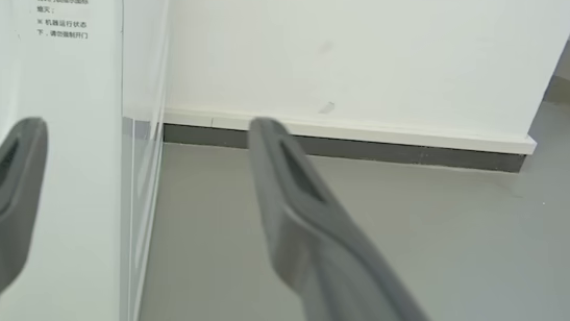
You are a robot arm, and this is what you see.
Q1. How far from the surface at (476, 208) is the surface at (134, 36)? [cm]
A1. about 82.8cm

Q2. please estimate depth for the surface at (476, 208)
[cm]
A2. about 101.8cm

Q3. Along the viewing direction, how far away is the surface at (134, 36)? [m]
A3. about 0.319m

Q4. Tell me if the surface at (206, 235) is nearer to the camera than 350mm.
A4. no

